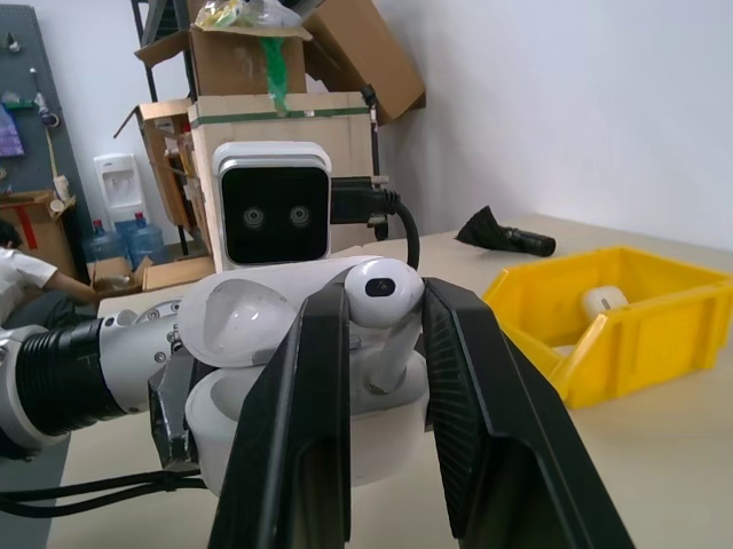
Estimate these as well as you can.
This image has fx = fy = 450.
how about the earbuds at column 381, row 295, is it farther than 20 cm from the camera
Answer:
nope
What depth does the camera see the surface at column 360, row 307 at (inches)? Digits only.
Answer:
3.7
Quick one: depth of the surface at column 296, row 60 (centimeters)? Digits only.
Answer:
116.2
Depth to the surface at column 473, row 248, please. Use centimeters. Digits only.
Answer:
78.7
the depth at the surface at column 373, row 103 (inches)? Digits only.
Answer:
48.0
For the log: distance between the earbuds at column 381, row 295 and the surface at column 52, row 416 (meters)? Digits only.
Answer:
0.219
